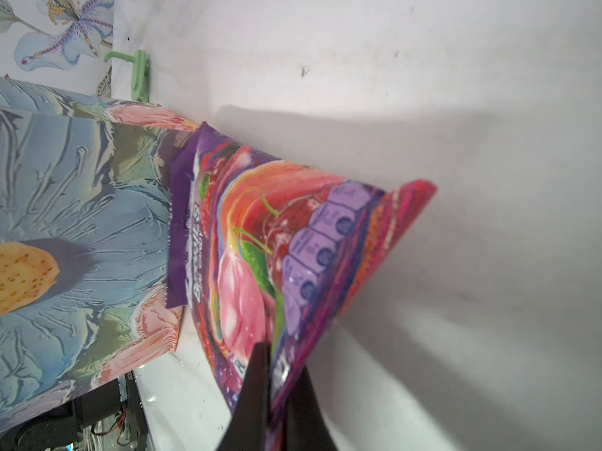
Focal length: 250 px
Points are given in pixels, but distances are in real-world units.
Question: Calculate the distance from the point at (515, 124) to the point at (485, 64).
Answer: 0.017 metres.

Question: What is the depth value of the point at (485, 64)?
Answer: 0.071 metres.

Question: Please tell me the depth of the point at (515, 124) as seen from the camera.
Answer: 0.068 metres.

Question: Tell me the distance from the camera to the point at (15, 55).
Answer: 0.358 metres.

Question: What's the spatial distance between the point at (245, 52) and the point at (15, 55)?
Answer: 0.523 metres.

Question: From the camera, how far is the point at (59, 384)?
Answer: 0.152 metres.

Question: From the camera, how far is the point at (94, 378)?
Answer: 0.174 metres.

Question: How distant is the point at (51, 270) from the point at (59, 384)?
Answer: 0.086 metres.

